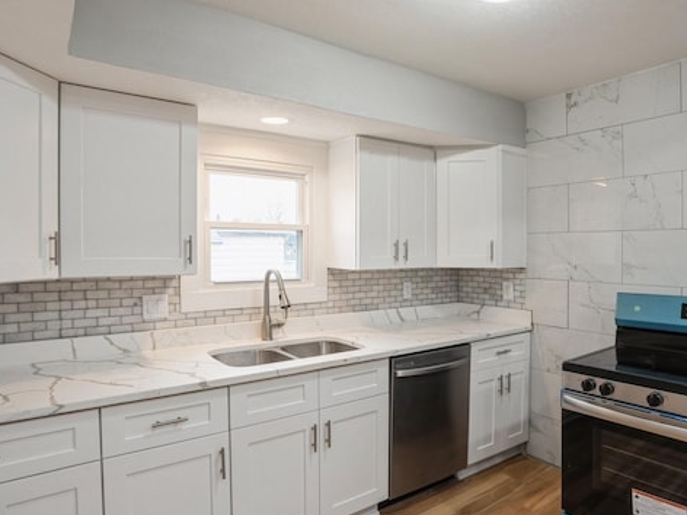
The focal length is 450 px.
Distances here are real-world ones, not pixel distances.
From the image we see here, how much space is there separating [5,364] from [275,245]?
1.46 metres

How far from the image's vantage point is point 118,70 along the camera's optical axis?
5.62 ft

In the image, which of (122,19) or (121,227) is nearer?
(122,19)

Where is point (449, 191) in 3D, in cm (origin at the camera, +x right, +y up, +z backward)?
(73, 46, -311)

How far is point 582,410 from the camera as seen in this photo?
2068mm

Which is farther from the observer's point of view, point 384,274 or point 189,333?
point 384,274

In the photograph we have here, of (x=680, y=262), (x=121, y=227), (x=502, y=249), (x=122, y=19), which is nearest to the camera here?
(x=122, y=19)

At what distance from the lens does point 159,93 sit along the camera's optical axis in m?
1.97

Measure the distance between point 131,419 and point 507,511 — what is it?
6.67 ft

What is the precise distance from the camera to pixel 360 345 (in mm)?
2492

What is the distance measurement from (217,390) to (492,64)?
2161mm

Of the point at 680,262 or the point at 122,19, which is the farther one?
the point at 680,262

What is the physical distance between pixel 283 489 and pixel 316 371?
20.9 inches

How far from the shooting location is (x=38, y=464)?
1.49 metres

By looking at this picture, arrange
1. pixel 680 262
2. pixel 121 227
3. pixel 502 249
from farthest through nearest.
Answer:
pixel 502 249 → pixel 680 262 → pixel 121 227

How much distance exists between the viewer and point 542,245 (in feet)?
10.0

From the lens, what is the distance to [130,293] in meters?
2.25

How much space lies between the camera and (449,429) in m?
2.62

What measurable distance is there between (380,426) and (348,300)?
0.94 metres

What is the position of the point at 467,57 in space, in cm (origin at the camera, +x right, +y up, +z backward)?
(65, 105, -235)

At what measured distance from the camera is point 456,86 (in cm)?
272

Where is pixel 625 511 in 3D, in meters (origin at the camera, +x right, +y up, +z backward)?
(1.22, -1.10, -1.95)

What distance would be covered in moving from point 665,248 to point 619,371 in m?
0.93
